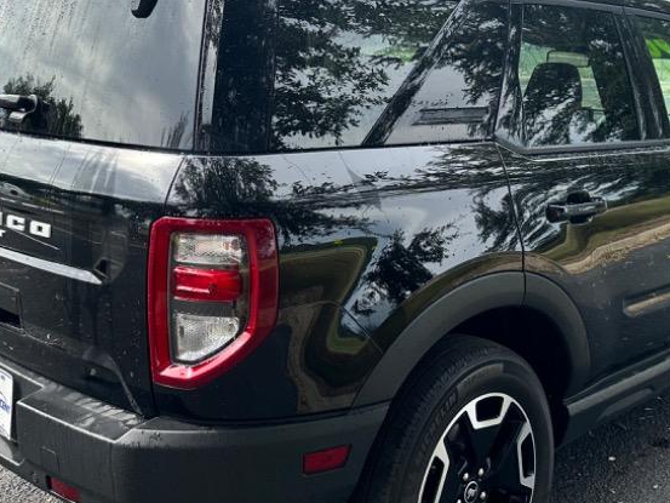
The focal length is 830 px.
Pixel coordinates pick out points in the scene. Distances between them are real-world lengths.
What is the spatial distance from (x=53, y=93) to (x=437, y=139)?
105 centimetres

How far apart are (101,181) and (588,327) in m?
1.56

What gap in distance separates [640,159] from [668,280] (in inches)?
17.8

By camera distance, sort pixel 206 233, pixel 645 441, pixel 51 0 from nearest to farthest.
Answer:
pixel 206 233
pixel 51 0
pixel 645 441

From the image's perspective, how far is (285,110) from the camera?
1.93 meters

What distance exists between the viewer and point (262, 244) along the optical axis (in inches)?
71.8

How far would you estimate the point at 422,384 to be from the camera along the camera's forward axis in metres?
2.16

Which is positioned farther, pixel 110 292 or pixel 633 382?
pixel 633 382

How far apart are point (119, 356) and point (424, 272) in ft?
2.46

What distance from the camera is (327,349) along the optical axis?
6.33 feet

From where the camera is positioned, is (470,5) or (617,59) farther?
(617,59)

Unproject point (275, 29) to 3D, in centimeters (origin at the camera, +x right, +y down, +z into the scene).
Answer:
(-14, -52, 192)

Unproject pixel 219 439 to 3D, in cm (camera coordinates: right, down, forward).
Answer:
(-25, 41, 188)

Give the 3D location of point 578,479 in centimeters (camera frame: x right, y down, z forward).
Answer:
(91, 85, 315)

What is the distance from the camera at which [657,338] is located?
9.80 feet

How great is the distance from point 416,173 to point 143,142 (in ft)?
2.22

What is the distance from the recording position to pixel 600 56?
2.82m

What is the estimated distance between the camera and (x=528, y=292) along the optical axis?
235 cm

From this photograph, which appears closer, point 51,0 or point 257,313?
point 257,313

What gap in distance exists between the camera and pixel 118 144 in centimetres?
201

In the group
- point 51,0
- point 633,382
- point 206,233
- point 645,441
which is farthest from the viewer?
point 645,441

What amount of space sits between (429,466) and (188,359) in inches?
28.1

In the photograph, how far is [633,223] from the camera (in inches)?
107
